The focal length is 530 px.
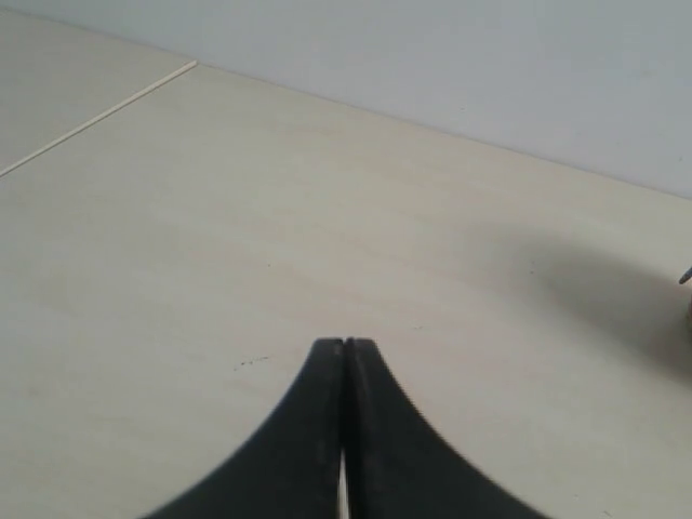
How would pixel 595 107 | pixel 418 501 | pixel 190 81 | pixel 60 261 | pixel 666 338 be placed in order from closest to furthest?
1. pixel 418 501
2. pixel 60 261
3. pixel 666 338
4. pixel 595 107
5. pixel 190 81

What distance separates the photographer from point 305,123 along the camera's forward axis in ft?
2.071

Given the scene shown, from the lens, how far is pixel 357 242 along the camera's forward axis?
45.6 cm

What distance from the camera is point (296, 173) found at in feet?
1.754

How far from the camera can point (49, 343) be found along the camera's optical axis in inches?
12.63

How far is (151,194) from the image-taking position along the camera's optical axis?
0.462 metres

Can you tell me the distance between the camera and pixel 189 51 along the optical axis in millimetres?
722

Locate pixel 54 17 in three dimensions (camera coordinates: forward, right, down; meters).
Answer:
(0.750, -0.405, -0.303)

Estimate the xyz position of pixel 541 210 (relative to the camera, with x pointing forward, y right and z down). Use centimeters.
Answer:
(55.9, 20.6, -2.6)

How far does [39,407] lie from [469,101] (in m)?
0.549

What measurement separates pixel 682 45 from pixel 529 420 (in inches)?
17.94

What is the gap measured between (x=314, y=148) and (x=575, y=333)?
0.322 metres

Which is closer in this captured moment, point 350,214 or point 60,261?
point 60,261

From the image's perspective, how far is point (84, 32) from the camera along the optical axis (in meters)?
0.737

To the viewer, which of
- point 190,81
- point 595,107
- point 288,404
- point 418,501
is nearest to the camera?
point 418,501

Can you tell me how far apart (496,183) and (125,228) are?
386 mm

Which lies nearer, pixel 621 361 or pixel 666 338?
pixel 621 361

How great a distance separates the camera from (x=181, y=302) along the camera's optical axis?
1.200 ft

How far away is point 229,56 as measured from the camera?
0.710 metres

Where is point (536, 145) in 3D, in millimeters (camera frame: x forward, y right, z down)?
(663, 239, -111)

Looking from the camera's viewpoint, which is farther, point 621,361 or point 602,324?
point 602,324

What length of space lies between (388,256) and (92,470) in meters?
0.264

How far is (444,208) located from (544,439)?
0.831 ft
